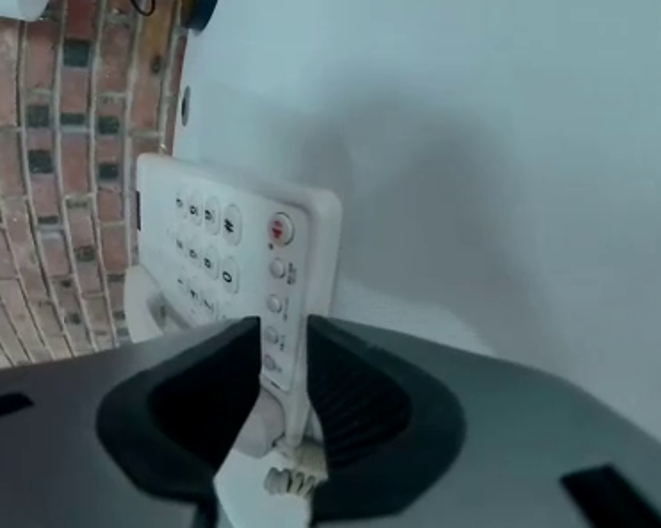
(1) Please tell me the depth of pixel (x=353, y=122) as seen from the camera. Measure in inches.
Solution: Estimated at 4.3 inches.
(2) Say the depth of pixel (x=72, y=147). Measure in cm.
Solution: 27.4 centimeters.
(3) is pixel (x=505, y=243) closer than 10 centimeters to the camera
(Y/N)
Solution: Y
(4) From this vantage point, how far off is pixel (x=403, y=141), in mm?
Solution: 95 millimeters, roughly.
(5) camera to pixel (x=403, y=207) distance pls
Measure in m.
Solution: About 0.103 meters.
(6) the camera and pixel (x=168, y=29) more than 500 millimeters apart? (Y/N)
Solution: N
